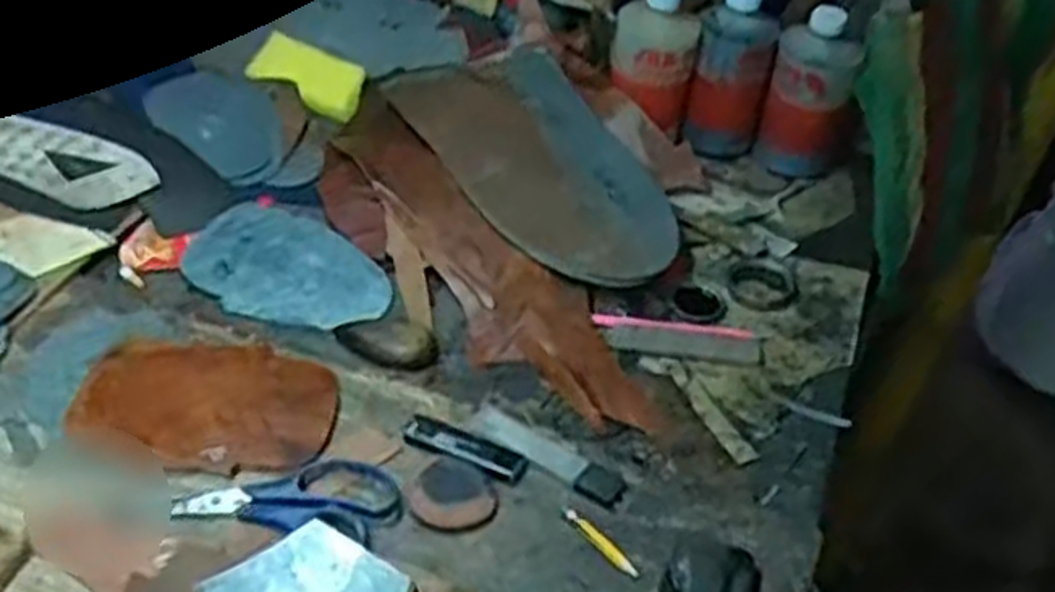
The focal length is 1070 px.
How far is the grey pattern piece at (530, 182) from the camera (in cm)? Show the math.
Edges: (446, 66), (635, 286)
Actual size parallel to the image plane ≈ 24.9 cm
Size in pixels = sqrt((635 - 446)^2 + (286 - 66)^2) = 290 px
Depth = focal length * actual size / size in pixels = 1070 * 24.9 / 290 = 91.9 cm
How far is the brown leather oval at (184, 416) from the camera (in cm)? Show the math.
Edges: (67, 405), (337, 414)
Actual size parallel to the image plane ≈ 18.0 cm
Size in pixels = sqrt((337 - 67)^2 + (414 - 405)^2) = 270 px
Depth = focal length * actual size / size in pixels = 1070 * 18.0 / 270 = 71.3 cm
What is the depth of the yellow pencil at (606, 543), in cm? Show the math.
Edges: (566, 508), (637, 578)
Actual size parallel to the image plane ≈ 6.1 cm
Size in pixels = sqrt((637 - 566)^2 + (578 - 508)^2) = 100 px
Depth = focal length * actual size / size in pixels = 1070 * 6.1 / 100 = 65.3 cm
